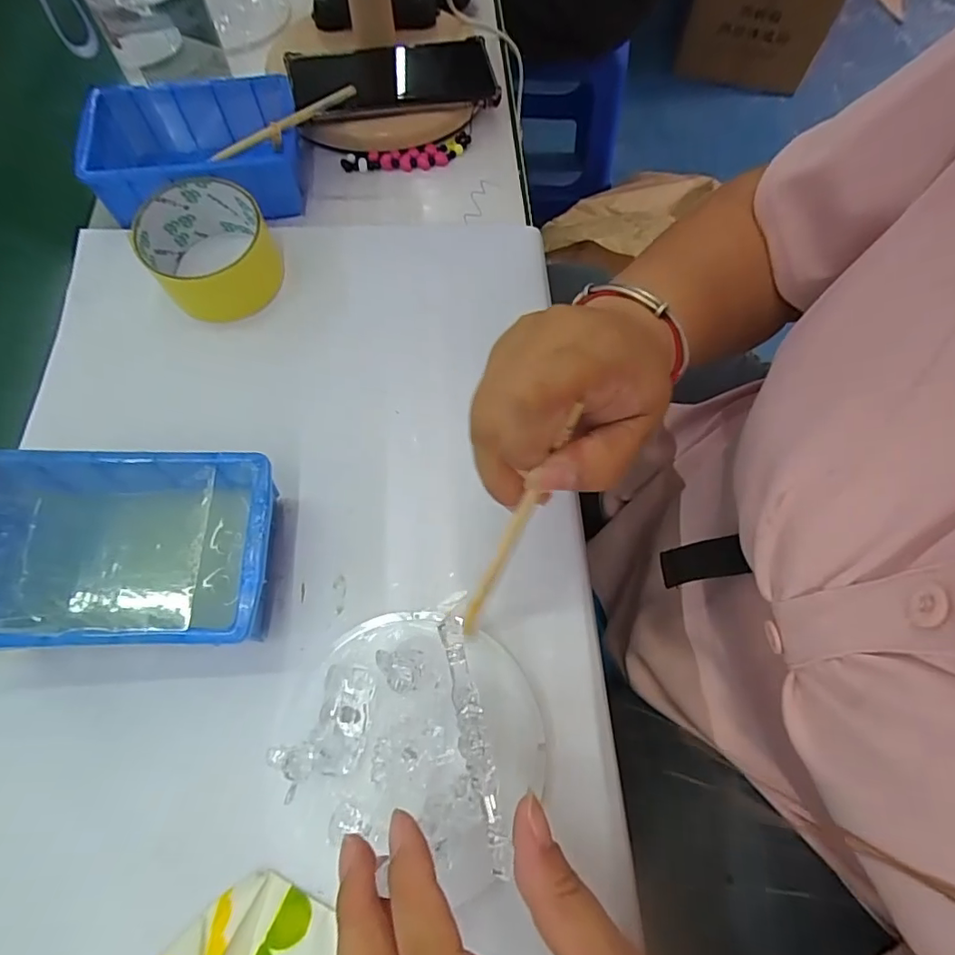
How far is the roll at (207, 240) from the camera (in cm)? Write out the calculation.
Opposite edges: (168, 185), (254, 315)
Actual span ≈ 10.7 cm
Span in pixels = √((254 - 168)² + (315 - 185)²) = 156 px
Focal length ≈ 540 px
Distance from the camera = focal length × actual span / span in pixels = 540 × 10.7 / 156 = 37.0 cm
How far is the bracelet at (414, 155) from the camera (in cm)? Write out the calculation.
Opposite edges: (342, 168), (470, 143)
Actual span ≈ 10.8 cm
Span in pixels = √((470 - 342)² + (168 - 143)²) = 130 px
Distance from the camera = focal length × actual span / span in pixels = 540 × 10.8 / 130 = 44.9 cm
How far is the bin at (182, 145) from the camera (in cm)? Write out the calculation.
Opposite edges: (74, 161), (304, 144)
Actual span ≈ 17.4 cm
Span in pixels = √((304 - 74)² + (161 - 144)²) = 231 px
Distance from the camera = focal length × actual span / span in pixels = 540 × 17.4 / 231 = 40.7 cm
